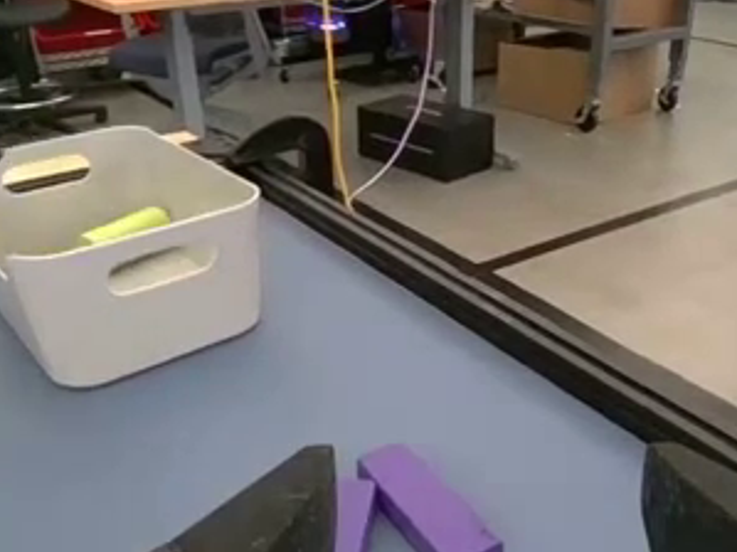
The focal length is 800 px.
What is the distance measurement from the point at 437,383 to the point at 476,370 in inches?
0.94

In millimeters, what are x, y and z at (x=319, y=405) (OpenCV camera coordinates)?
(-25, 66, 404)

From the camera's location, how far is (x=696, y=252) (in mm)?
2444

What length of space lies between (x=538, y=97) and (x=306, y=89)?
3.558 feet

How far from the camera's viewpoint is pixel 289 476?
9.2 centimetres

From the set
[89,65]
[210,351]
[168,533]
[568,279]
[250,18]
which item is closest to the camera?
[168,533]

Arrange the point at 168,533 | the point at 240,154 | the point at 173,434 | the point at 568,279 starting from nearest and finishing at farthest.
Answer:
the point at 168,533 < the point at 173,434 < the point at 240,154 < the point at 568,279

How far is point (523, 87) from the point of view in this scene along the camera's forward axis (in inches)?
143.41

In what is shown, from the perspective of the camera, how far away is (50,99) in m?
3.620

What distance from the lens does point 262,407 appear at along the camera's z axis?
1.324 ft

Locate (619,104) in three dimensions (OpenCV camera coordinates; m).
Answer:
(1.149, -0.774, 3.628)

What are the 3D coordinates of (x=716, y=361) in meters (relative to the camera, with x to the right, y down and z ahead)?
(0.857, 0.210, 1.902)

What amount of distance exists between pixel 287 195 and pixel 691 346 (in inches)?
63.36

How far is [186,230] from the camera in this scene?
1.355 feet

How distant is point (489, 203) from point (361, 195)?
47.0cm

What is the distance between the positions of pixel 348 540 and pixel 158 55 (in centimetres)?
301.2

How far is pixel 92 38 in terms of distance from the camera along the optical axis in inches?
146.03

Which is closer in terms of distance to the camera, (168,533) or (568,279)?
(168,533)

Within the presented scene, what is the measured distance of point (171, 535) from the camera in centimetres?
32.6

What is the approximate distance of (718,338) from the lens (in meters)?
1.983

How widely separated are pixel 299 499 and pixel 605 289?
2274mm

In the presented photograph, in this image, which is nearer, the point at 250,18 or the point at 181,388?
the point at 181,388

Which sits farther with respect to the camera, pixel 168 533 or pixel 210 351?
pixel 210 351
